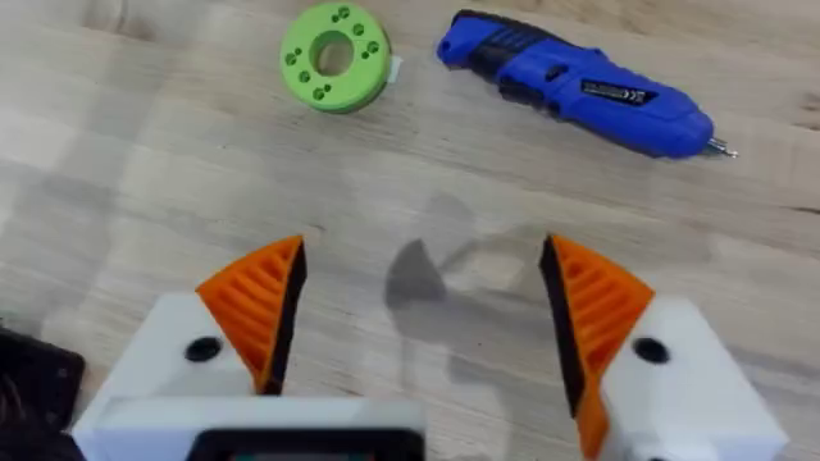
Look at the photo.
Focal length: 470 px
The width across the screwdriver works out to 0.049 m.
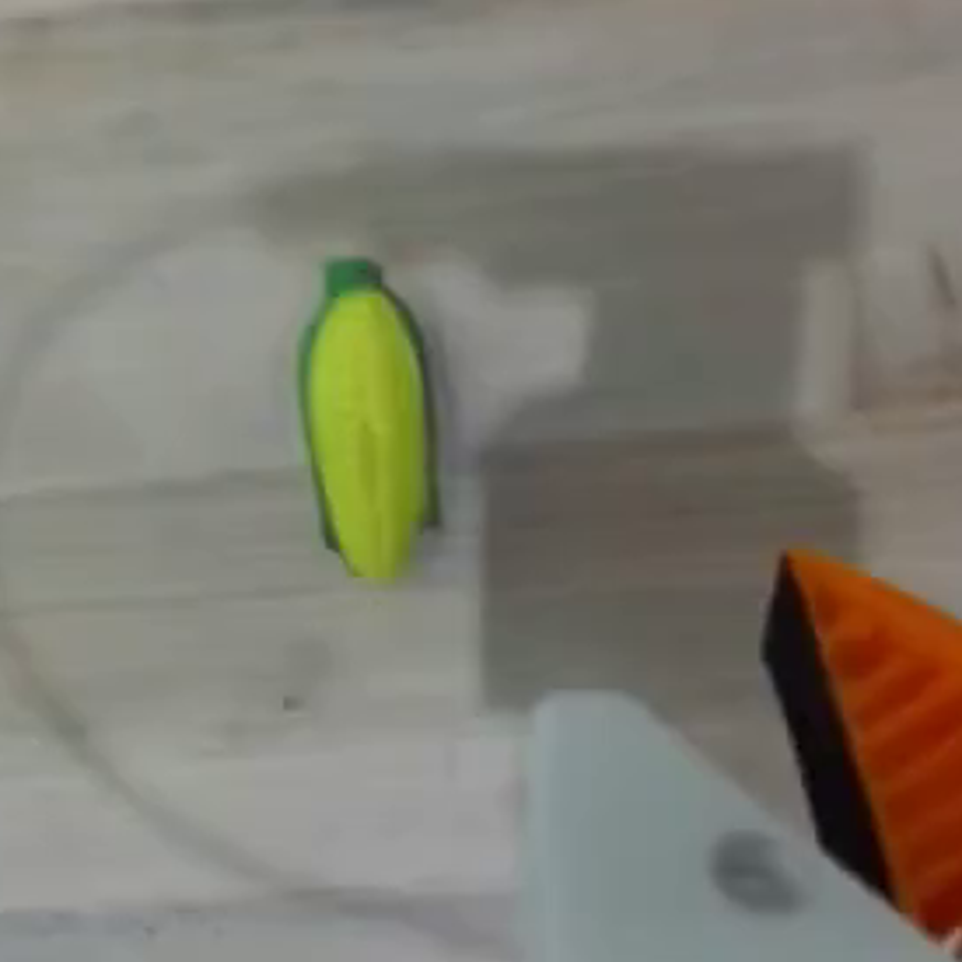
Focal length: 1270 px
The width across the yellow vegetable works out to 0.038 m.
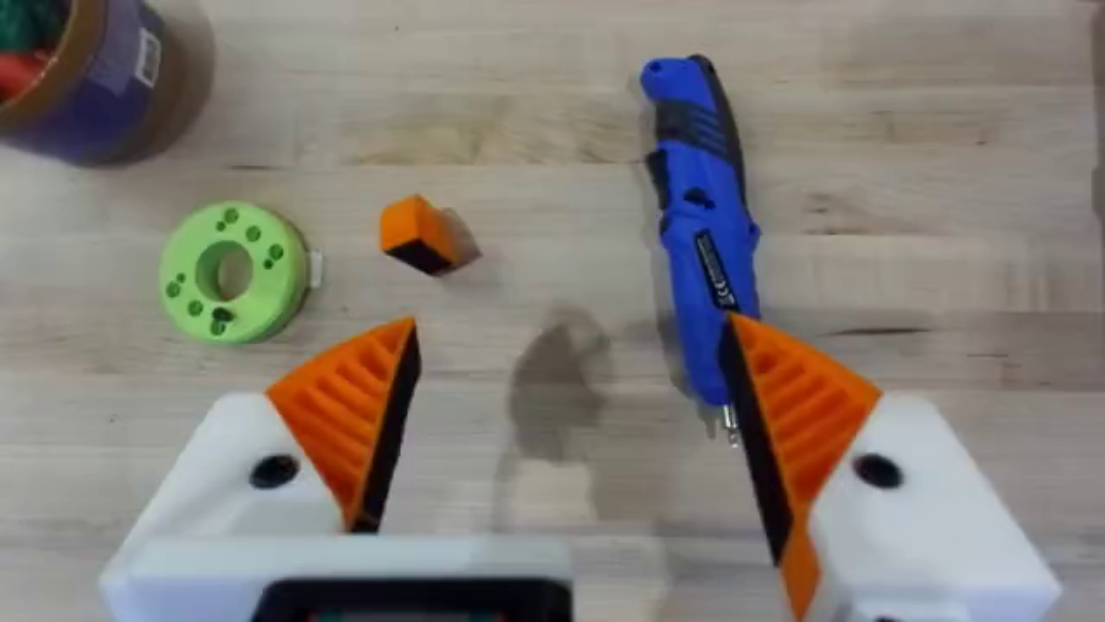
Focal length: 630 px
The width across the green disc works out to 0.093 m.
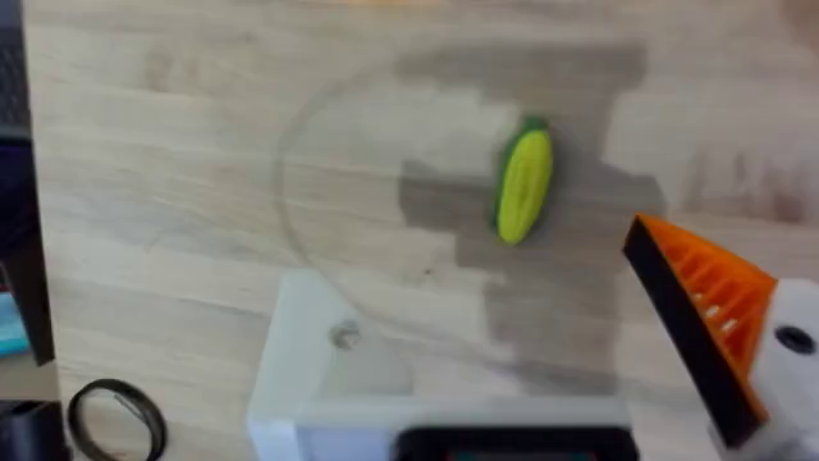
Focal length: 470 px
The width across the vegetable works out to 0.035 m.
